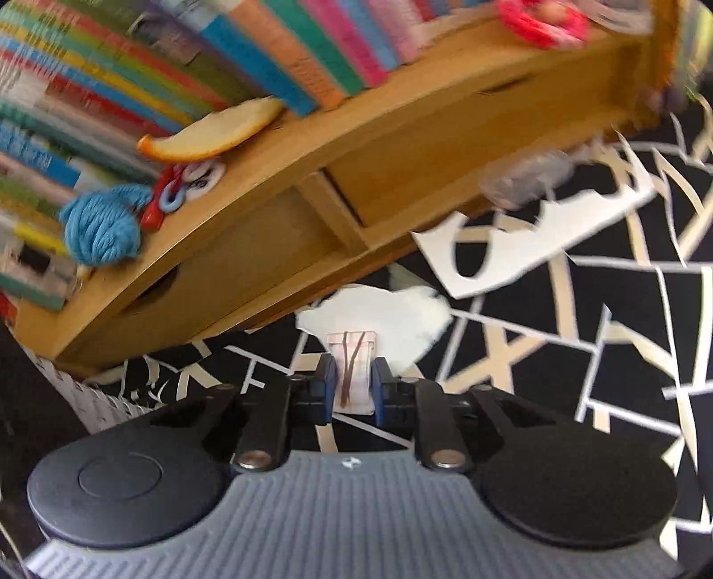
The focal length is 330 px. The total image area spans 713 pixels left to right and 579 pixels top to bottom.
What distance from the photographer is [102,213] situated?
13.5 cm

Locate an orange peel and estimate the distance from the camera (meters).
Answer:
(214, 134), 0.140 meters

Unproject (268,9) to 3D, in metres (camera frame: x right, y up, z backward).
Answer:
(-0.031, 0.102, -0.088)

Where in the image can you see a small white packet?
[352, 372]

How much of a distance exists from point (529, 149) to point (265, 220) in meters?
0.152

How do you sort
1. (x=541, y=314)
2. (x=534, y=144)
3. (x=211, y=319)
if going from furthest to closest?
(x=211, y=319) > (x=534, y=144) > (x=541, y=314)

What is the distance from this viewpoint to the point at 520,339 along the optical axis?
0.144 m

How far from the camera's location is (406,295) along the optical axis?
0.172m

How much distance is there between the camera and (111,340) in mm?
189

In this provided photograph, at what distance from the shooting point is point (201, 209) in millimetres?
142

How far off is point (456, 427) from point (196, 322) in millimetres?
191

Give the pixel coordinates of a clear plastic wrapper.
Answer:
[522,178]

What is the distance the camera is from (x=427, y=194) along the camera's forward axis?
7.46 inches

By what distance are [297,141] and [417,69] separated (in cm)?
6.5

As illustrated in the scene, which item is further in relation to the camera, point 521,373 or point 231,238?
point 231,238

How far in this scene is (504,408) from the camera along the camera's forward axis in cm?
7.7

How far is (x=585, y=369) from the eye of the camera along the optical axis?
0.410 ft

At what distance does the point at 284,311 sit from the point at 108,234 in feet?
0.382

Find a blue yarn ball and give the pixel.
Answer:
[100, 227]

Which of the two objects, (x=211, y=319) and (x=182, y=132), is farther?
(x=211, y=319)

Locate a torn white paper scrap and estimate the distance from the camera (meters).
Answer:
(383, 312), 0.174 meters

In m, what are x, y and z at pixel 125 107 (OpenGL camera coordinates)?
(-0.126, 0.099, -0.132)

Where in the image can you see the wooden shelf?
(401, 147)
